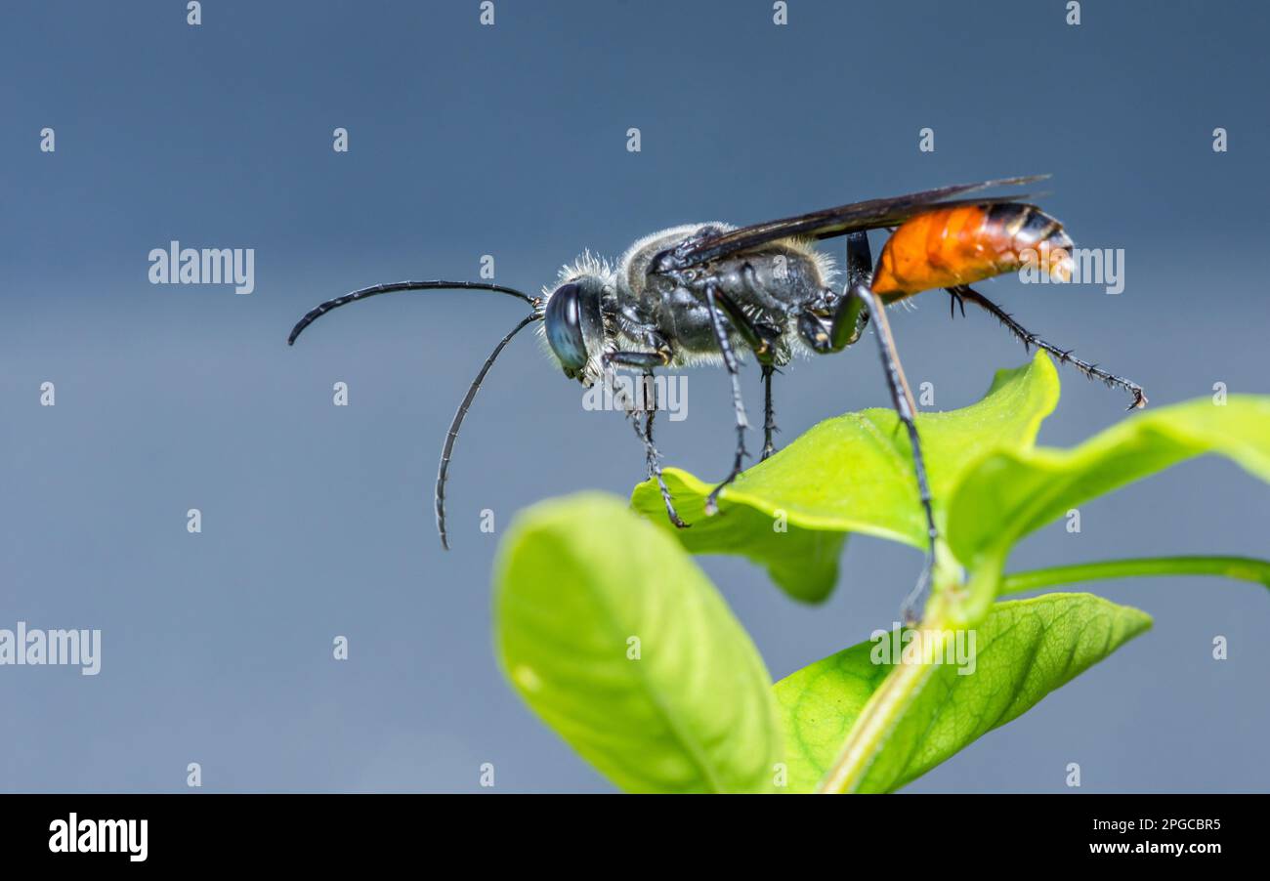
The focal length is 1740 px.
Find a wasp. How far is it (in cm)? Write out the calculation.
Location: (776, 309)
Opposite edges: (287, 340), (1068, 264)
Size in pixels = sqrt((1068 - 287)**2 + (340 - 264)**2) = 785 px
Real size ~ 3.2 cm
Distance from the camera = focal length * real size / size in pixels = 1740 * 3.2 / 785 = 7.1 cm
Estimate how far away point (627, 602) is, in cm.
3.8
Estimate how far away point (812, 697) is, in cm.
4.9
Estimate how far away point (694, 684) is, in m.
0.039
